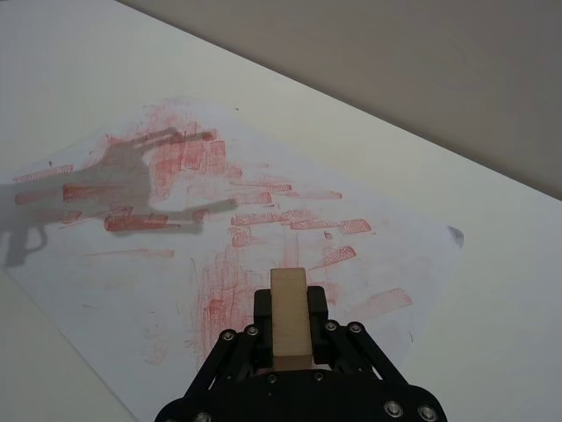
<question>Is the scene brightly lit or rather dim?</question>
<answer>It is rather dim, with soft, muted light.</answer>
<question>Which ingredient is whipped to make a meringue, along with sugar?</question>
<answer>Egg whites</answer>
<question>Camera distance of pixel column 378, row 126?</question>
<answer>11.3 inches.</answer>
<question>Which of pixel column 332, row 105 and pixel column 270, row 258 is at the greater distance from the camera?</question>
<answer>Pixel column 332, row 105.</answer>
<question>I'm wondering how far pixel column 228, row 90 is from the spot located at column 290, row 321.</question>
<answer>8.9 inches.</answer>
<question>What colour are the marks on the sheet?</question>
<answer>Red</answer>
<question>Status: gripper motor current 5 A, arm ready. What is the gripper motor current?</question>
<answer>5 A</answer>
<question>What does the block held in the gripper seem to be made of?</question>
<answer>It seems to be made of wood.</answer>
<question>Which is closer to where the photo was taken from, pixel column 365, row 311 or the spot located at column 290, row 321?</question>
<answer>The spot located at column 290, row 321.</answer>
